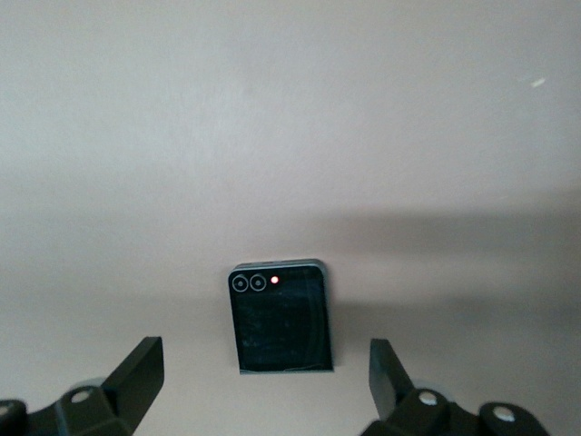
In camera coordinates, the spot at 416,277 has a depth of 25.0 cm.
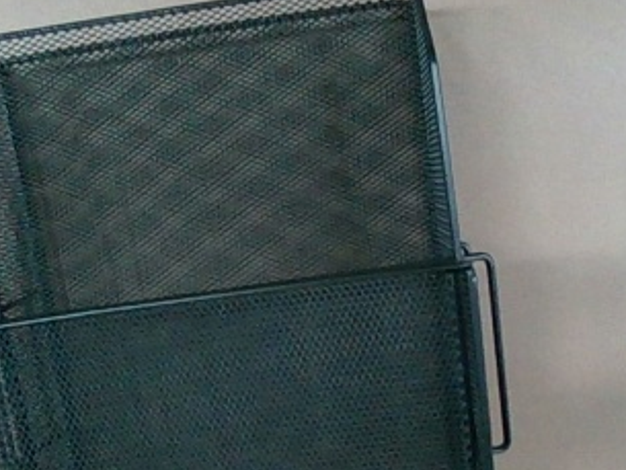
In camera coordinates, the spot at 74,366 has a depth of 47.8 cm.
